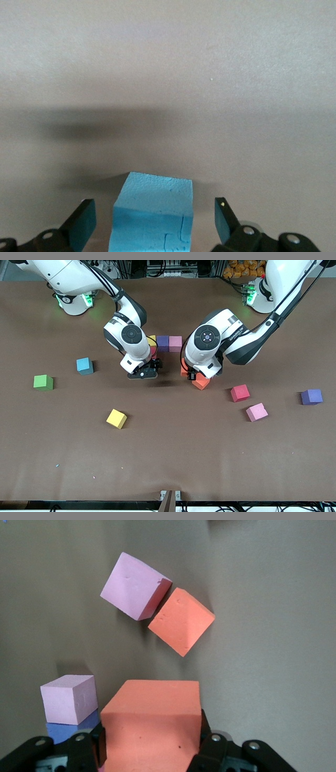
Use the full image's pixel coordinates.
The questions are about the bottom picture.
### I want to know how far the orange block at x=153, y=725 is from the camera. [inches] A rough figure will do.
Approximately 5in.

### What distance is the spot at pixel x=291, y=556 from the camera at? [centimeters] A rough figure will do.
Approximately 26cm.

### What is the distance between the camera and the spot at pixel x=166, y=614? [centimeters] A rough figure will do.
Approximately 25cm.

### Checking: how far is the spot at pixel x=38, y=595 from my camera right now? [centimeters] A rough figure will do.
Approximately 35cm.

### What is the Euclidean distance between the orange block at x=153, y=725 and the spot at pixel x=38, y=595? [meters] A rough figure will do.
Approximately 0.34m.

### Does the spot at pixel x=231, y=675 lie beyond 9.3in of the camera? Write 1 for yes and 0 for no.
1

